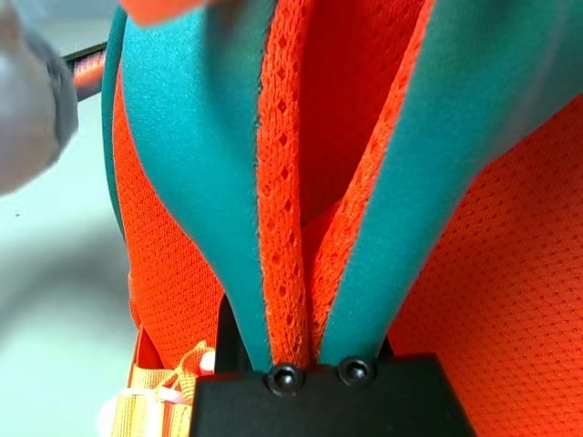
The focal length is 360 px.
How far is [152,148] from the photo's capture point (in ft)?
0.244

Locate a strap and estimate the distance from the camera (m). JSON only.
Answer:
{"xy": [292, 273], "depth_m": 0.072}

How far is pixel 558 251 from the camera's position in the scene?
10.7 cm

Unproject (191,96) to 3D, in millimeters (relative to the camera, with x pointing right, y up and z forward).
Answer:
(-18, 23, 68)

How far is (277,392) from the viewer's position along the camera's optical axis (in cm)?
6.5

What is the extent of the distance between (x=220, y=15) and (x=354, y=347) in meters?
0.069

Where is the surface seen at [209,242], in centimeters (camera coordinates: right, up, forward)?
(-1.6, -0.5, 7.6)

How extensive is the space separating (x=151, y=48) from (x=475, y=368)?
0.445ft

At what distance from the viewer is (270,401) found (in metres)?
0.065

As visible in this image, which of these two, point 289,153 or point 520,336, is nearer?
point 289,153

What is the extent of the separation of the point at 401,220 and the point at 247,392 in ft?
0.141

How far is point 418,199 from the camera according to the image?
0.217ft

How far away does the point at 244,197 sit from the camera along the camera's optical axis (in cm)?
7.1

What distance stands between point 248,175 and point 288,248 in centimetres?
1.6

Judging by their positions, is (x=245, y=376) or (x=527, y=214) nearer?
(x=245, y=376)

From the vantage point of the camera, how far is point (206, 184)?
0.238 ft

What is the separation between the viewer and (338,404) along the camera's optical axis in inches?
2.50
